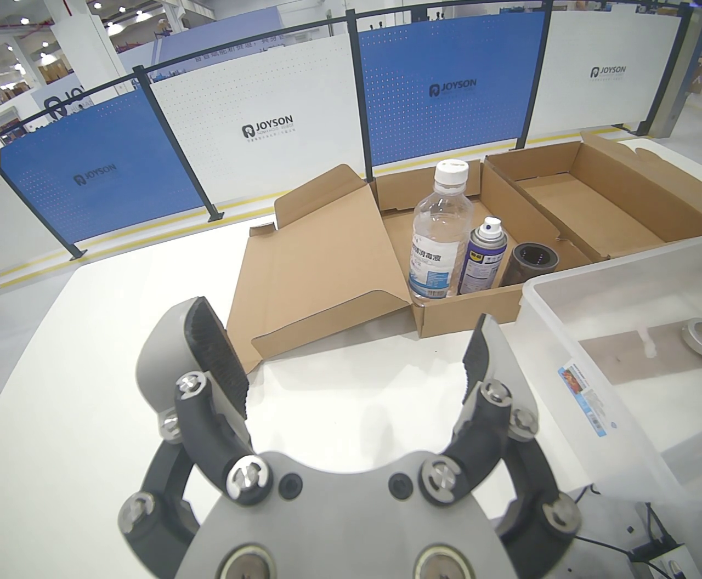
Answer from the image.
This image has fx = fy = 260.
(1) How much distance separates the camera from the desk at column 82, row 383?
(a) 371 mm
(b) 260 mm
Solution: a
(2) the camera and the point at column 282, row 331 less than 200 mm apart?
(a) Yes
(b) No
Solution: b
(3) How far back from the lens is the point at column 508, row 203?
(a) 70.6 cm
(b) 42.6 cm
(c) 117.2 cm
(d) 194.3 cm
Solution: b
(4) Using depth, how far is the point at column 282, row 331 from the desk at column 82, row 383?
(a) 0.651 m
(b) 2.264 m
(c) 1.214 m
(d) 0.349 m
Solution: d
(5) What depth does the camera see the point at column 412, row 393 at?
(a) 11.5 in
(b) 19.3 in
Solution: a
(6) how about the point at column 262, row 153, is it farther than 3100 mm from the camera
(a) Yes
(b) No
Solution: b
